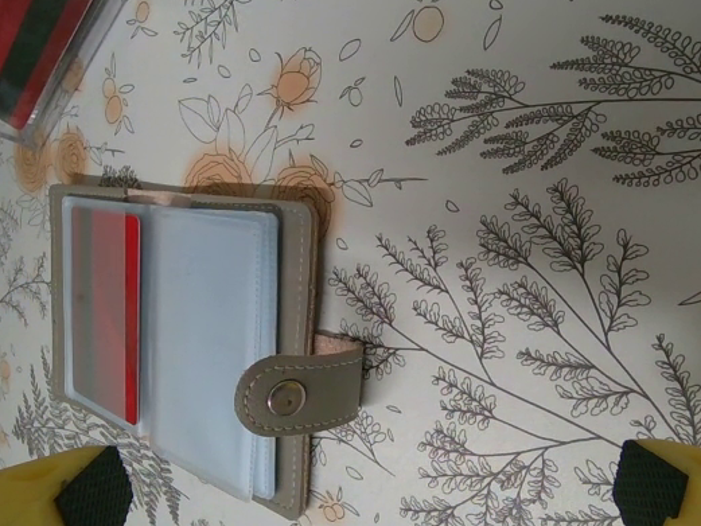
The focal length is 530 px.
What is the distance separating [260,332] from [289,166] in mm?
54

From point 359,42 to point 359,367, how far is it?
0.09 meters

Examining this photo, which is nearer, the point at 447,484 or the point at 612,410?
the point at 612,410

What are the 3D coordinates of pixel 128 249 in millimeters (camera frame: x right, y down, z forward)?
(-87, -5, 208)

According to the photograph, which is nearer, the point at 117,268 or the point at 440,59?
the point at 440,59

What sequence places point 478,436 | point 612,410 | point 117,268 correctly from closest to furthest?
point 612,410
point 478,436
point 117,268

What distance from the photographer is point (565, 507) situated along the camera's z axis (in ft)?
0.41

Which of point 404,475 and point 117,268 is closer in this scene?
point 404,475

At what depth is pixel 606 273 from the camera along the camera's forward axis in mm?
116

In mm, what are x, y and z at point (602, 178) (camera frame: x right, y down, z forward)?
(56, -19, 115)

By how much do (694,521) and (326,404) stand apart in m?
0.09

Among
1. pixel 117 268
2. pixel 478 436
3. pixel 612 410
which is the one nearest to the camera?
pixel 612 410

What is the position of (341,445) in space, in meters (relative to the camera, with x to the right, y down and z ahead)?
(-0.003, 0.057, 0.164)

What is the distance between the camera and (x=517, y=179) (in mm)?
126

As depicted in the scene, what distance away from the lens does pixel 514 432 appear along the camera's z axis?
13.0 cm

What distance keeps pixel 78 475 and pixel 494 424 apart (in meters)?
0.10

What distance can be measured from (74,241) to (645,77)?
0.22 metres

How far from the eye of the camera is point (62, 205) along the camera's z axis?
238mm

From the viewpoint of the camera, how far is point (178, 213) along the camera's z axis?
18.8cm

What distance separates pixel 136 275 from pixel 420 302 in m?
0.12

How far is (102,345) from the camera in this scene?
22.5 centimetres

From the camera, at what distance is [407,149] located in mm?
144

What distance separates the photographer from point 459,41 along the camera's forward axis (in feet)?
0.44
